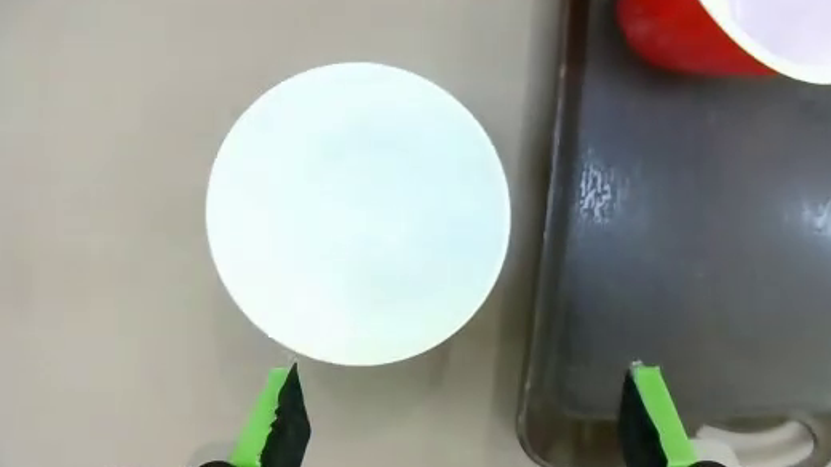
the bowl width, estimated	0.115 m
the tray vs the bowl farther	the tray
